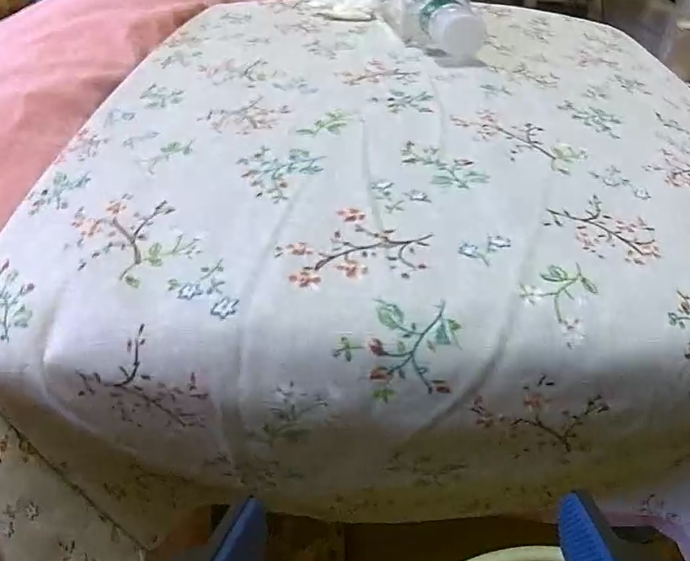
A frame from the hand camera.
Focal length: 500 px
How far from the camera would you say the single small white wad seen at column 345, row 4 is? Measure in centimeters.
Roughly 48.1 centimeters.
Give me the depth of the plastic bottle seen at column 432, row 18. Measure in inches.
The depth is 13.3 inches.
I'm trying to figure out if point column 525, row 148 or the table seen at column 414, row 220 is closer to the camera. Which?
It looks like the table seen at column 414, row 220 is nearer.
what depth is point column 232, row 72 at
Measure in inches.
It's 14.1 inches away.
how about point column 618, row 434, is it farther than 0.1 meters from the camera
yes
